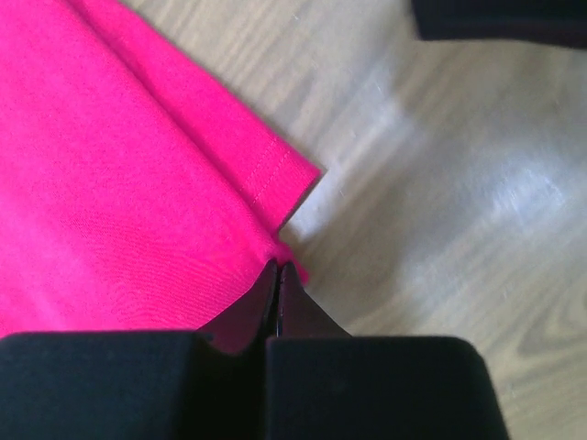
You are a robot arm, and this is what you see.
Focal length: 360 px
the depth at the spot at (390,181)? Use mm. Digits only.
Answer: 140
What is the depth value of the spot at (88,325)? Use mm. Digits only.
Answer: 165
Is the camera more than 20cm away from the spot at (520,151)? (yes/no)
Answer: no
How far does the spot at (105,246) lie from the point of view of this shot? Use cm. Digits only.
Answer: 15.7
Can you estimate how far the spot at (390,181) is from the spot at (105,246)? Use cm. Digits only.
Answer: 12.5
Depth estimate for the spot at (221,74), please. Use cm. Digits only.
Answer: 14.7
